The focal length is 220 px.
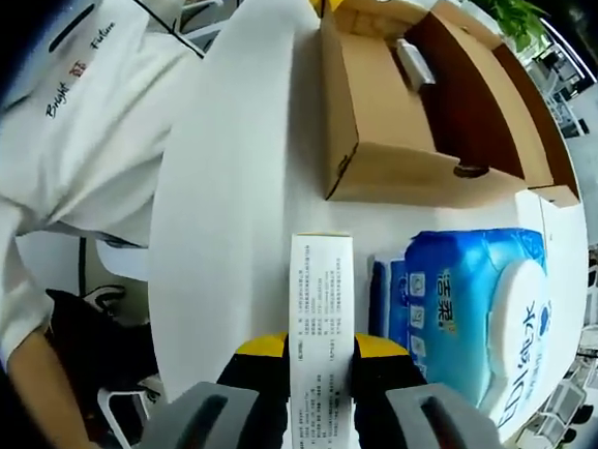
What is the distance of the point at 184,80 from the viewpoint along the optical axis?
20.3 centimetres

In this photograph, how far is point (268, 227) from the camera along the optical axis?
174 mm

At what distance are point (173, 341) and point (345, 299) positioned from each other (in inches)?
6.52

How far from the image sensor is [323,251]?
9.3 cm

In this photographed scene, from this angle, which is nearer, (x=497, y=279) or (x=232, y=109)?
(x=497, y=279)

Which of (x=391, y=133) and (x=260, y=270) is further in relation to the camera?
(x=391, y=133)

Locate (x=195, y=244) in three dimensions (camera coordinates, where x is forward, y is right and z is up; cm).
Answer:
(16.9, -8.8, -1.6)

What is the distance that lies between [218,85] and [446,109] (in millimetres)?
266

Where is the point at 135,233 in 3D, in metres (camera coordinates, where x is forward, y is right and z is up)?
(0.261, -0.249, -0.009)

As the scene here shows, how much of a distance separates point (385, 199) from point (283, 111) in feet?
0.43

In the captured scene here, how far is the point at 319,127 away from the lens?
0.20m

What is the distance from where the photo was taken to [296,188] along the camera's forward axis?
0.596 feet

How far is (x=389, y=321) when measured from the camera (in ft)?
0.45

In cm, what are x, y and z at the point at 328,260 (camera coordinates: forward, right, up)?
(9.1, 1.3, -1.5)

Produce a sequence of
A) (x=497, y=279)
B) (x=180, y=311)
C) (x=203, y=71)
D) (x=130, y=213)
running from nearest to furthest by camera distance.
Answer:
(x=497, y=279), (x=180, y=311), (x=203, y=71), (x=130, y=213)

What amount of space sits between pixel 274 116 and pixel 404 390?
0.737 feet

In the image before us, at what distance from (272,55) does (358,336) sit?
1.003ft

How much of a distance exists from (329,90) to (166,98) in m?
0.19

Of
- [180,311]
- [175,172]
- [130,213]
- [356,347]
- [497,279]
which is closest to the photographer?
[497,279]

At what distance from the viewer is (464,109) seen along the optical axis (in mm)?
159

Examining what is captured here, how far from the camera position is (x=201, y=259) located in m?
0.17

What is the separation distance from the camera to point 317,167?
186 millimetres

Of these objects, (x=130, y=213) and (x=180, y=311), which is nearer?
(x=180, y=311)
